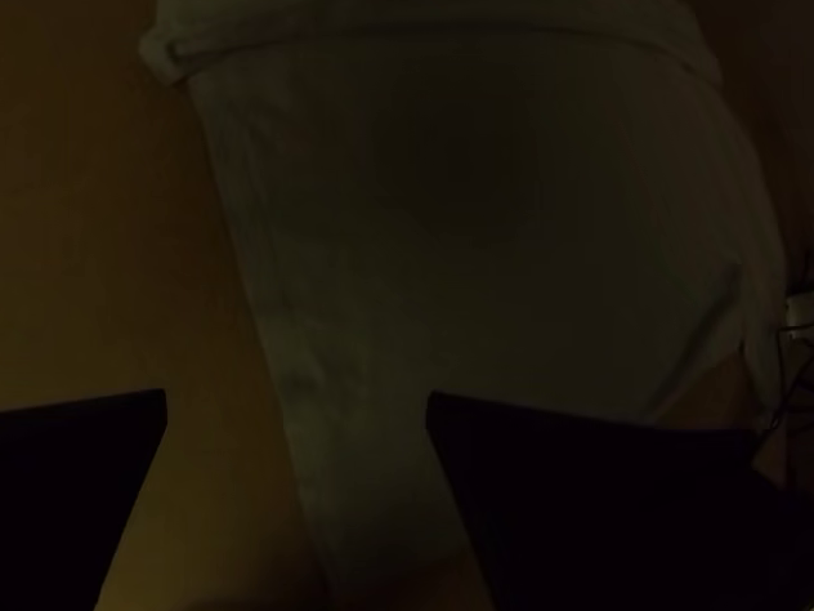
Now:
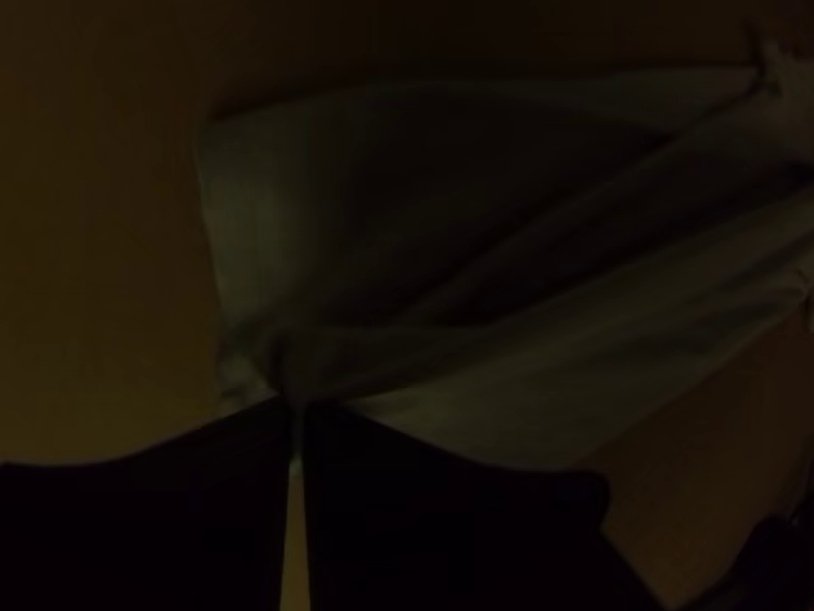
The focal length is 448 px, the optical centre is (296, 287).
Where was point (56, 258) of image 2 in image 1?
[50, 19]
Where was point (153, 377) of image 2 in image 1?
[92, 74]
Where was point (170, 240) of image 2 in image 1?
[131, 5]
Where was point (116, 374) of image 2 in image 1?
[64, 75]
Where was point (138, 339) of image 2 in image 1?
[90, 53]
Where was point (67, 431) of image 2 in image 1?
[6, 122]
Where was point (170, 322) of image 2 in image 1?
[116, 43]
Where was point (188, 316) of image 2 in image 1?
[130, 39]
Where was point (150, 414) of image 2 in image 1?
[79, 99]
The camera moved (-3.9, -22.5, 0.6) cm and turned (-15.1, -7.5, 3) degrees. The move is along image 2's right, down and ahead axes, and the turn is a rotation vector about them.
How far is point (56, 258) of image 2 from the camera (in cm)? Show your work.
Same point in image 1: (50, 19)
Lens distortion: too large to triangulate
Depth ≈ 19.6 cm
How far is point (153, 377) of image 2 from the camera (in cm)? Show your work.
Same point in image 1: (92, 74)
Lens distortion: too large to triangulate
Depth ≈ 19.8 cm
